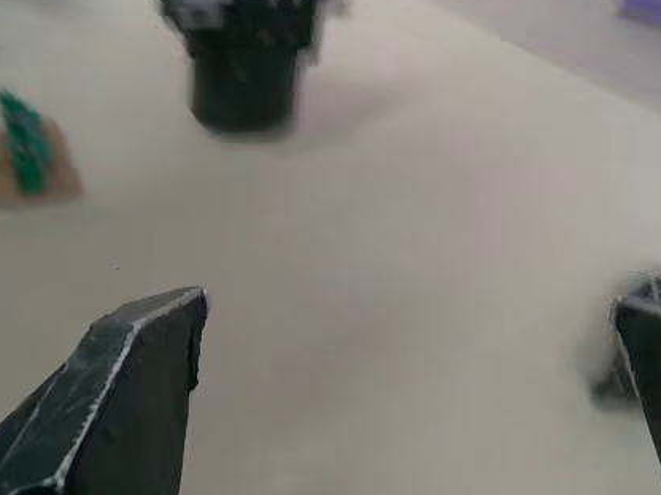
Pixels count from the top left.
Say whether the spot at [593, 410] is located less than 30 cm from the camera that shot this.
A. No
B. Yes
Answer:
B.
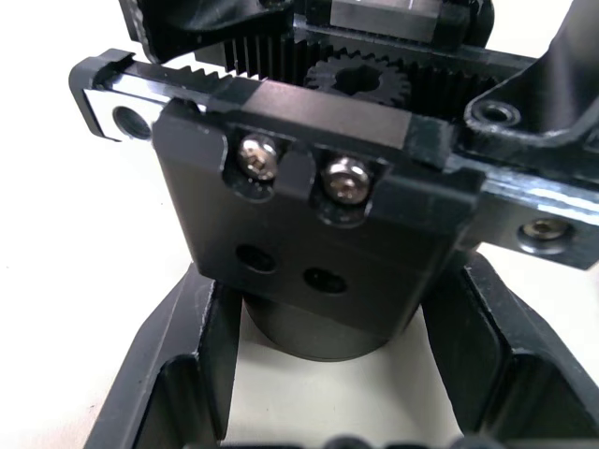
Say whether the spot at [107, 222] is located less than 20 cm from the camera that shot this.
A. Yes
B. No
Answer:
A.
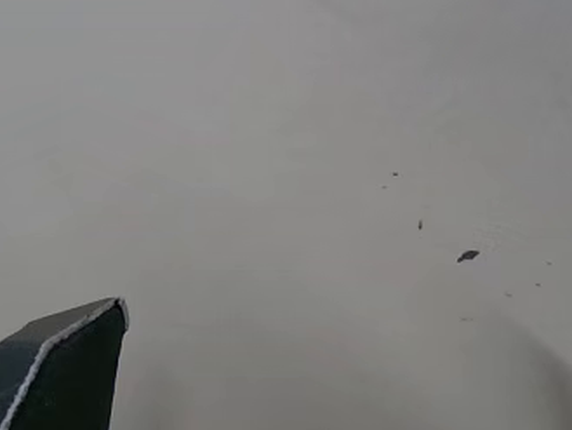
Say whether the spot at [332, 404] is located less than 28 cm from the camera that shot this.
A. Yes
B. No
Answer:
A.
